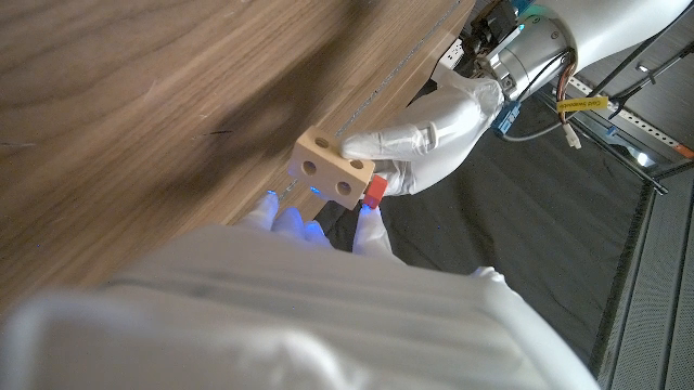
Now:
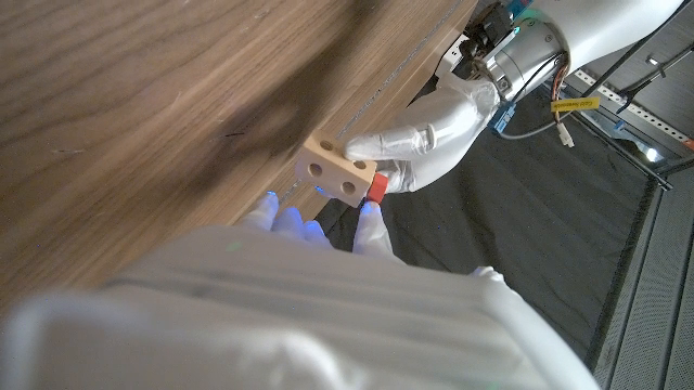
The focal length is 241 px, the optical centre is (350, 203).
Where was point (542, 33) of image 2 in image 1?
[548, 29]
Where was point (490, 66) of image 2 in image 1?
[494, 64]
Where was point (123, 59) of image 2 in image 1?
[81, 36]
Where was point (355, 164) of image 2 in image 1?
[351, 163]
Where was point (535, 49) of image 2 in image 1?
[540, 46]
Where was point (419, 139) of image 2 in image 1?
[420, 138]
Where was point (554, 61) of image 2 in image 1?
[560, 59]
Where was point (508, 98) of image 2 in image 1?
[512, 97]
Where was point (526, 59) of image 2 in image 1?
[531, 56]
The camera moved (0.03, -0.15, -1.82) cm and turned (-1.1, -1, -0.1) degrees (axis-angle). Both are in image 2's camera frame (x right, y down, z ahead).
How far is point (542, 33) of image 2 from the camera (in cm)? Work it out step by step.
Match in image 1: (548, 29)
Lens distortion: small, but non-square pixels can throw off triangulation
Depth: about 23.4 cm
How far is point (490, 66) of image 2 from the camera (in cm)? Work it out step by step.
Match in image 1: (494, 64)
Lens distortion: small, but non-square pixels can throw off triangulation
Depth: about 24.4 cm
